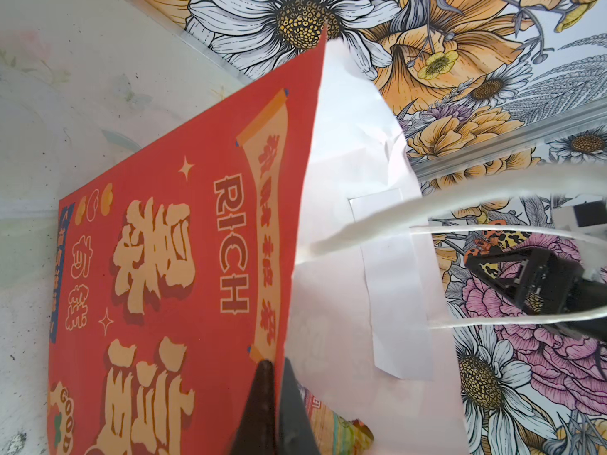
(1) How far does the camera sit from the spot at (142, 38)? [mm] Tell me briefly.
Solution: The range from the camera to the spot at (142, 38) is 343mm.
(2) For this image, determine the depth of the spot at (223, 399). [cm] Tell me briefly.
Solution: The distance from the camera to the spot at (223, 399) is 9.4cm.
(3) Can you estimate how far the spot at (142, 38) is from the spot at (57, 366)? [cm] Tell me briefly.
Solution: The 3D distance between the spot at (57, 366) and the spot at (142, 38) comes to 36.5cm.
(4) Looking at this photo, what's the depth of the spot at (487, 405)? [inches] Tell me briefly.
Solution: In camera coordinates, the spot at (487, 405) has a depth of 27.3in.
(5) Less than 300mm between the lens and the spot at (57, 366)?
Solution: Yep.
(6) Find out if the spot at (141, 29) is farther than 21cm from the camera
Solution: Yep.
